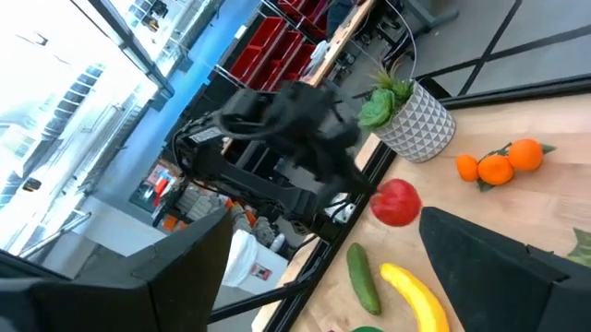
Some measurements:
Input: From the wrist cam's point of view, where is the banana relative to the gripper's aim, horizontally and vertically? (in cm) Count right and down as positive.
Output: 16.4, 26.0
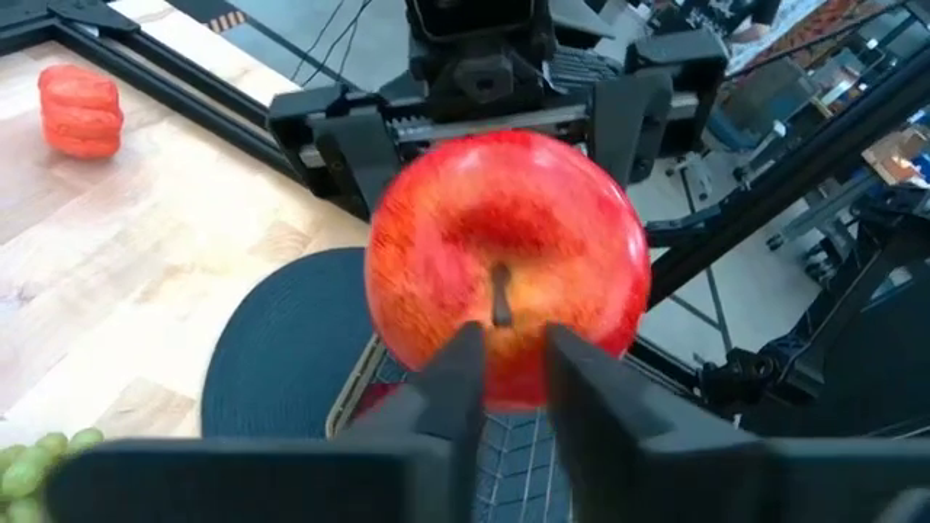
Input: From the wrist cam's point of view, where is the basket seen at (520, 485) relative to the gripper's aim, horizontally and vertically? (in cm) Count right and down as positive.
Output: 4.1, 31.0
